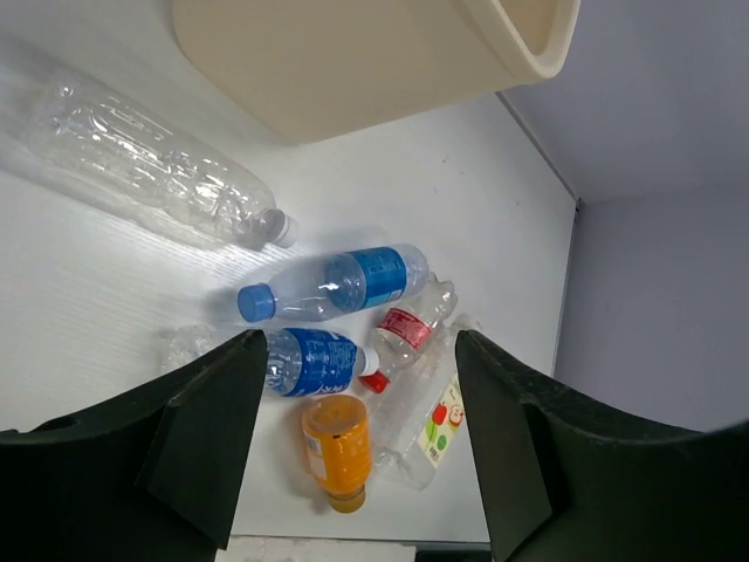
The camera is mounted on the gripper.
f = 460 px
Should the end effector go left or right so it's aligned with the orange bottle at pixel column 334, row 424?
Left.

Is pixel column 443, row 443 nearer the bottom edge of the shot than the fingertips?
Yes.

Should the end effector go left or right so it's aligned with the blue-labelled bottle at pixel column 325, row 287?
Left.

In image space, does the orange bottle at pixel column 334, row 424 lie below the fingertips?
Yes.

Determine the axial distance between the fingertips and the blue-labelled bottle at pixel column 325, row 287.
19 cm.

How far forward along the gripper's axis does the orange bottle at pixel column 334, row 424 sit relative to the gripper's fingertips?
9 cm.

